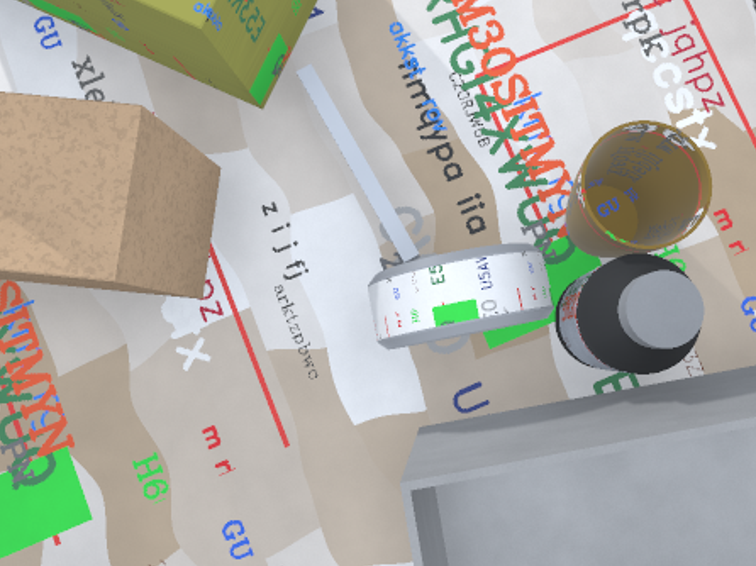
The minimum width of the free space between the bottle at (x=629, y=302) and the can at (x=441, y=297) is 0.7 centimetres.
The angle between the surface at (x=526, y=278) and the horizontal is 44 deg.
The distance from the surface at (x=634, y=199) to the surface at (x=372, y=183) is 14.1 centimetres.
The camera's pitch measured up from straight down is 8 deg.
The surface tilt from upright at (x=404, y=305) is 53 deg.
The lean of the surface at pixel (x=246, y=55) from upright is 0 deg.
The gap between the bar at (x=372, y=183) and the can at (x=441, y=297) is 0.8 centimetres.
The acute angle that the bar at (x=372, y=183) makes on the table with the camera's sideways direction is 61 deg.
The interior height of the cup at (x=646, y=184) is 8.5 centimetres.
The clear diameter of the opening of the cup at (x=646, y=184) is 5.3 centimetres.
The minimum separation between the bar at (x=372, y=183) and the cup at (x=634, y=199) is 7.8 centimetres.
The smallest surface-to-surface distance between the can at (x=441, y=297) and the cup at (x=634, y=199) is 2.0 centimetres.
